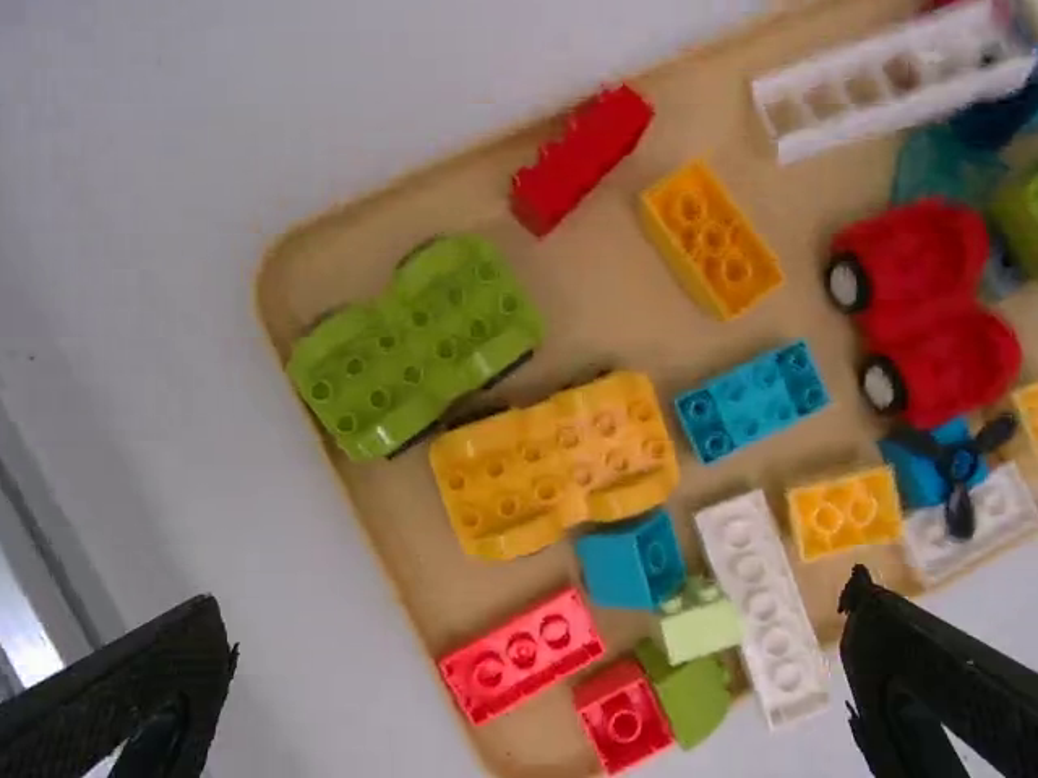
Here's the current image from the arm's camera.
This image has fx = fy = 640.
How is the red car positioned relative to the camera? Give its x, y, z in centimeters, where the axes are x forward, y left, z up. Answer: (27.2, -17.0, 3.7)
